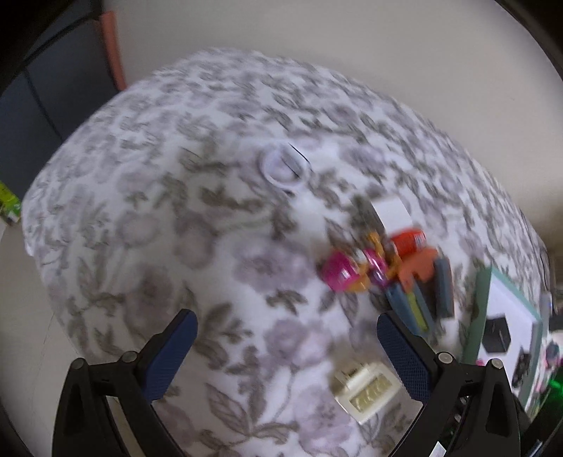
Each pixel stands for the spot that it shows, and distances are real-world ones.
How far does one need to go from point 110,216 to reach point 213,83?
0.312 metres

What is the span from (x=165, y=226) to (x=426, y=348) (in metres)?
0.231

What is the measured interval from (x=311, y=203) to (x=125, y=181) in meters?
0.238

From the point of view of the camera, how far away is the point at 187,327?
9.1 cm

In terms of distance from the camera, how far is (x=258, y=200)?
0.219 m

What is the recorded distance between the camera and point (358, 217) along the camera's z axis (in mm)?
223

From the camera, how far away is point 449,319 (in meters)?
0.189

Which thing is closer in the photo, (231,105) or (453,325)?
(453,325)

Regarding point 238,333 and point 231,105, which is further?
point 231,105

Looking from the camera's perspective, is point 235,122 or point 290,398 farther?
point 235,122

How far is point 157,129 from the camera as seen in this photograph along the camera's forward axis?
0.254m

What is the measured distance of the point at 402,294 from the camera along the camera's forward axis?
177 millimetres

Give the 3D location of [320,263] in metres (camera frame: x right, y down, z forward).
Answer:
(0.033, 0.015, 0.200)

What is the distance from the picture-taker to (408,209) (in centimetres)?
23.7

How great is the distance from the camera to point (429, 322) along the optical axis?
0.172 m

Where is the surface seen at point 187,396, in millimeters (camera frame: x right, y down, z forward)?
(-86, 131, 142)

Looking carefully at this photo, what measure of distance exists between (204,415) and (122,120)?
470 mm

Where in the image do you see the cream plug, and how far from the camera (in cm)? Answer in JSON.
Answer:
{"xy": [366, 388], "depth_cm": 14.0}
